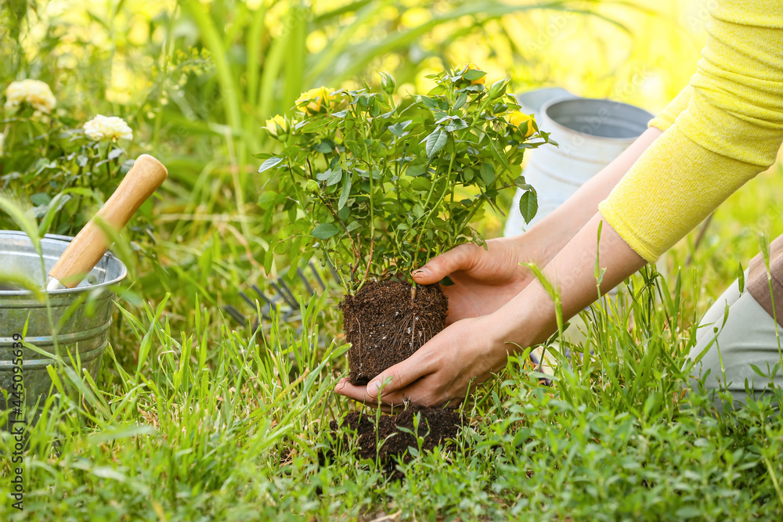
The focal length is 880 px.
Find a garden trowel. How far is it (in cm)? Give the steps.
Pixel: (106, 217)
Edge pixels: (48, 290), (157, 160)
Apparent size = sqrt((157 - 48)^2 + (290 - 160)^2) = 170 px
Actual size ≈ 15.7 cm
Distance from the camera = focal length * actual size / apparent size = 880 * 15.7 / 170 = 81.3 cm
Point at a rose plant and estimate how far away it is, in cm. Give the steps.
Pixel: (393, 195)
Edge pixels: (351, 380), (466, 66)
Apparent size = sqrt((466 - 351)^2 + (380 - 66)^2) = 334 px
Actual size ≈ 31.5 cm
Distance from the camera = focal length * actual size / apparent size = 880 * 31.5 / 334 = 83.0 cm
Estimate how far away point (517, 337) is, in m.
0.791
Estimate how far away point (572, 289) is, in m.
0.781
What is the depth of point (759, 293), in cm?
84.2
